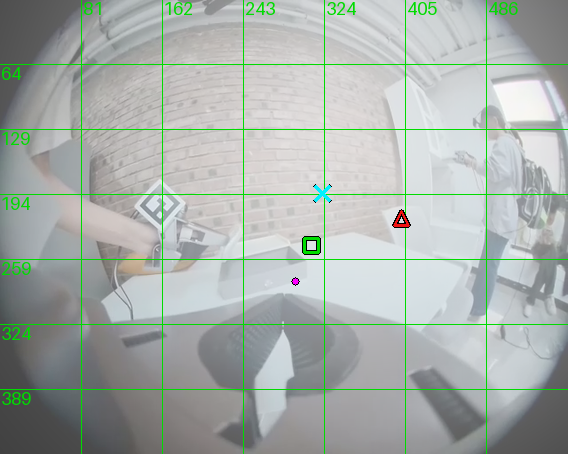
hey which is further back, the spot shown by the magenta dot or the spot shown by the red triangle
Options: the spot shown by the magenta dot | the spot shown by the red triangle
the spot shown by the red triangle

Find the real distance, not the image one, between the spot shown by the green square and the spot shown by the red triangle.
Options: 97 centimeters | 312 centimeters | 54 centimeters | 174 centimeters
54 centimeters

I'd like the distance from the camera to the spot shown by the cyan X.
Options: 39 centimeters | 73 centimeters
73 centimeters

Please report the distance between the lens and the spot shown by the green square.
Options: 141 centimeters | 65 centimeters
65 centimeters

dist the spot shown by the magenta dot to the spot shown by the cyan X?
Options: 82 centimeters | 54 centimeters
54 centimeters

